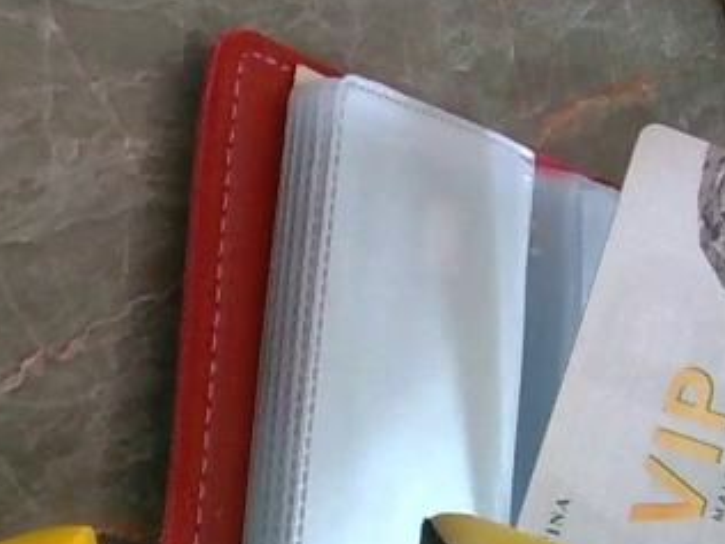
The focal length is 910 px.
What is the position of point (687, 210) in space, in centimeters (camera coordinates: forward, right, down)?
(15.4, 5.2, -1.0)

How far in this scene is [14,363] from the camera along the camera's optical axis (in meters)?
0.10

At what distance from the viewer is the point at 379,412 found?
0.12 metres

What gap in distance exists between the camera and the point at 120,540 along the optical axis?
0.358ft

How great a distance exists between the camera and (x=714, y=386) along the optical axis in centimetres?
15.5

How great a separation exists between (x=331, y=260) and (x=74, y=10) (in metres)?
0.04

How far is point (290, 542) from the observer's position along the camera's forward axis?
112 millimetres

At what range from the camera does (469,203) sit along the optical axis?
0.14m

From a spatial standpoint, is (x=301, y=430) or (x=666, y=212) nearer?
(x=301, y=430)

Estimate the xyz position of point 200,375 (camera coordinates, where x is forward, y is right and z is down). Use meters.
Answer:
(0.112, -0.020, 0.013)

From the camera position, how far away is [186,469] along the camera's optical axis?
111mm

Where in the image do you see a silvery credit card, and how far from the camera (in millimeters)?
(694,437), 155 millimeters

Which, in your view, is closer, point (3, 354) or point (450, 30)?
point (3, 354)

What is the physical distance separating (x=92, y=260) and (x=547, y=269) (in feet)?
0.28

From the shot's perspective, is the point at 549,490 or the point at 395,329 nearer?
the point at 395,329

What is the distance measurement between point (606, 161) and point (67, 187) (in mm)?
131

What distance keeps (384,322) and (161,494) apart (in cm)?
3.7

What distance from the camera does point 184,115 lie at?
117 mm
